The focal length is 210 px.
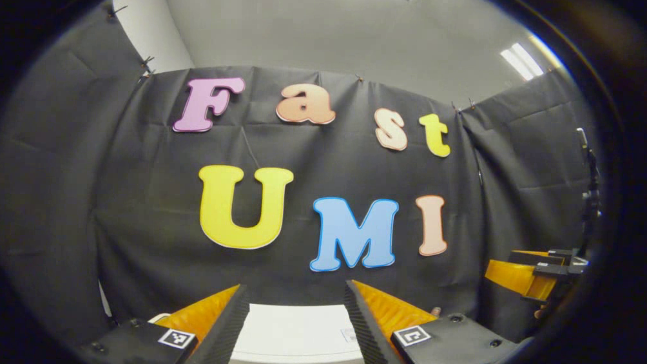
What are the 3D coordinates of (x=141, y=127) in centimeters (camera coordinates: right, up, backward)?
(-80.8, 30.3, -63.1)

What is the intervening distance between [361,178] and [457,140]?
0.798m

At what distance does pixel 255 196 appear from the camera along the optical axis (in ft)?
2.342

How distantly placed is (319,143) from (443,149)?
2.390 feet

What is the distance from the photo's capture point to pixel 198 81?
78.7 centimetres

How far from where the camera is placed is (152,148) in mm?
629

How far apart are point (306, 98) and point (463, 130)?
1033 millimetres

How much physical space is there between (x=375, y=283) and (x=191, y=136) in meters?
1.030

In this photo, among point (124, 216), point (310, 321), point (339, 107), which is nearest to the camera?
point (310, 321)

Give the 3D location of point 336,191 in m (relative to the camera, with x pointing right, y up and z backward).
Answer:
(0.050, -0.039, -0.801)

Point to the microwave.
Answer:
(293, 352)

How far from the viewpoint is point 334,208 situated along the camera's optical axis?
30.76 inches

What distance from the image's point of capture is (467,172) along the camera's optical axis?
3.209 feet

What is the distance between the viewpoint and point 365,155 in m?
0.881

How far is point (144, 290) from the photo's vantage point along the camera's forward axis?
0.445m

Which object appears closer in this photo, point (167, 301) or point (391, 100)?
point (167, 301)

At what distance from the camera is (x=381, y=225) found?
815 millimetres

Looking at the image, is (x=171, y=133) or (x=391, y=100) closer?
(x=171, y=133)
